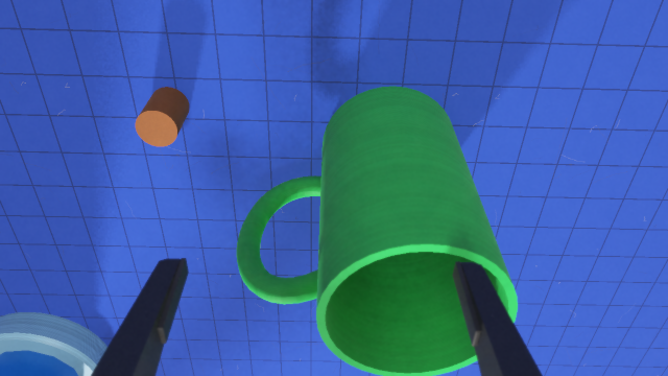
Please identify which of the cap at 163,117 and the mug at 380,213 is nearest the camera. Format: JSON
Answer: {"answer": "mug"}
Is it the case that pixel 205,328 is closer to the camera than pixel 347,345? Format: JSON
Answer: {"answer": false}
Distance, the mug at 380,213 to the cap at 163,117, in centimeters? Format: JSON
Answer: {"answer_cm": 11.6}
